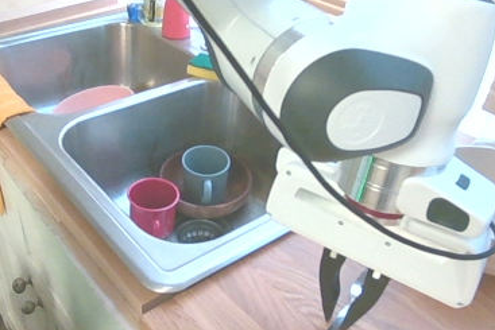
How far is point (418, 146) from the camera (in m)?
0.40
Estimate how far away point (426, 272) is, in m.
0.45
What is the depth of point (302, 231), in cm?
51.7
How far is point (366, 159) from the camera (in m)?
0.42
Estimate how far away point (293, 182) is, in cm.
50.2
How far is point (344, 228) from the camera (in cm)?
48.5
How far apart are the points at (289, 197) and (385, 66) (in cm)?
19.9
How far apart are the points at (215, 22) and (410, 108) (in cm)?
16.3
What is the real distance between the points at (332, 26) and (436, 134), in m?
0.12
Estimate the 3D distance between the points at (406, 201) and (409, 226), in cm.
3.6
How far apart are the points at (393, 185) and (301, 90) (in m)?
0.13
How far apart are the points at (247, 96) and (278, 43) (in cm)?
4.9
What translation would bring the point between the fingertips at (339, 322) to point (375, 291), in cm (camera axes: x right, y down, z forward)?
1.6, -4.6, -5.7
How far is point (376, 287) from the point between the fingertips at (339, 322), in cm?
8.0
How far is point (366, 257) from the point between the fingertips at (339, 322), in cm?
10.8
